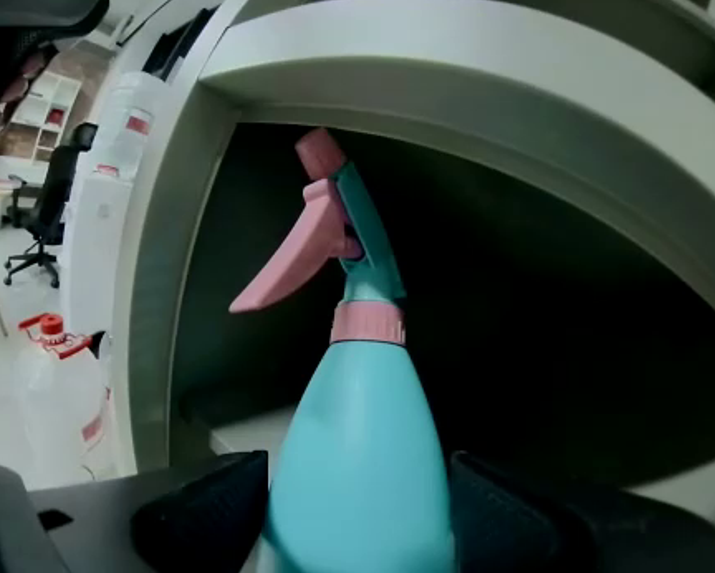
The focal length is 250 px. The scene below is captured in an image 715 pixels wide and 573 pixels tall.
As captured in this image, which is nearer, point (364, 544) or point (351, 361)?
point (364, 544)

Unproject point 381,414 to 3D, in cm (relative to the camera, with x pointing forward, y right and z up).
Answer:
(7.4, 0.8, -4.1)

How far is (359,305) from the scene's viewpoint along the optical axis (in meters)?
0.104

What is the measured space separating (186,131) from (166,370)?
124 mm

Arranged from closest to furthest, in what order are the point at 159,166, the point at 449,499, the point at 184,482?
the point at 184,482 → the point at 449,499 → the point at 159,166

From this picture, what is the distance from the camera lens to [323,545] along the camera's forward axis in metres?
0.048

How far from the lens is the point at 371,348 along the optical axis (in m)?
0.094

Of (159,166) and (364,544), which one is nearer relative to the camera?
(364,544)

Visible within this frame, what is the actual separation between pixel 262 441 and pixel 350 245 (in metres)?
0.171

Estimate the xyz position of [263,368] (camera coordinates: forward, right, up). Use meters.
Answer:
(0.248, -0.101, -0.085)

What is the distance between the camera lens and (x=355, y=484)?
0.058 meters

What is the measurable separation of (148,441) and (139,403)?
0.037 metres

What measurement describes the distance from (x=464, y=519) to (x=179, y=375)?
221mm

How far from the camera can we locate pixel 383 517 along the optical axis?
0.052m

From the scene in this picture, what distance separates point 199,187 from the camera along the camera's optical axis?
0.343ft

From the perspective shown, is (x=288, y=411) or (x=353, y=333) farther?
(x=288, y=411)

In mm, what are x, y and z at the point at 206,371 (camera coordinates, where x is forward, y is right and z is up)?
(195, -137, -72)

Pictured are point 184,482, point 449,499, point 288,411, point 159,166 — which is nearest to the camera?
point 184,482

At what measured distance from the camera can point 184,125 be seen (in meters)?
0.088

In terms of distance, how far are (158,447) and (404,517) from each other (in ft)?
0.580

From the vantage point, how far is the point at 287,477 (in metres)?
0.066

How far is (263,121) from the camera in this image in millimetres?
98
